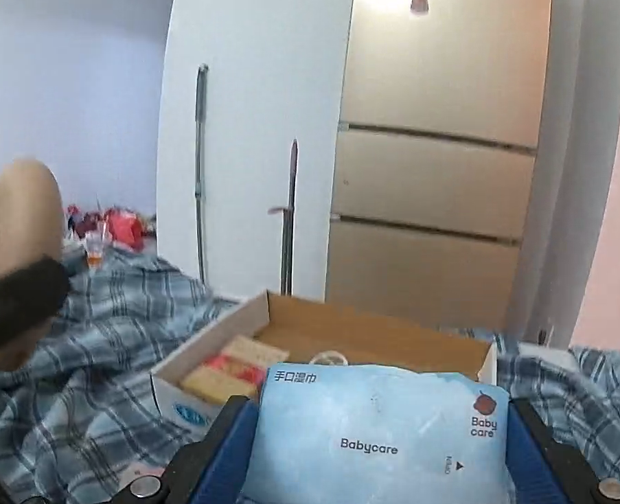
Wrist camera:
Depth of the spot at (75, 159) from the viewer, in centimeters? Its depth is about 279.6cm.
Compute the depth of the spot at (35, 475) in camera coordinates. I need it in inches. The camera is 8.1in from the spot at (35, 475).
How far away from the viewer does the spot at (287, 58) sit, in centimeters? The depth is 156.2cm.
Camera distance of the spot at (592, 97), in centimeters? Approximately 112.0cm.
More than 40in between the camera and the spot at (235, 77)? yes
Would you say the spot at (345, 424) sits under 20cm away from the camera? yes
